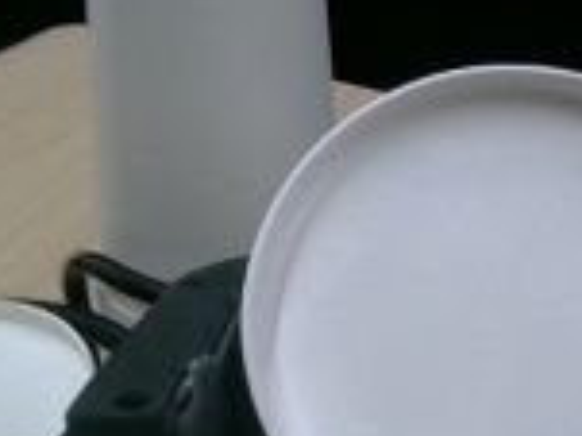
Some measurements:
Of the cup seen at column 526, row 329 and the surface at column 9, row 109, the one with the larger depth is the surface at column 9, row 109.
From the camera's viewpoint, the farther of the surface at column 79, row 55 and the surface at column 279, row 229 is the surface at column 79, row 55.
By my estimate, the surface at column 71, row 214 is 0.469 m from the camera.
Taking depth into account, the cup seen at column 526, row 329 and the surface at column 71, row 214 are 0.413 m apart.
In the real scene, the surface at column 553, row 202 and the surface at column 79, row 55 are separated by 0.601 m, point to point.
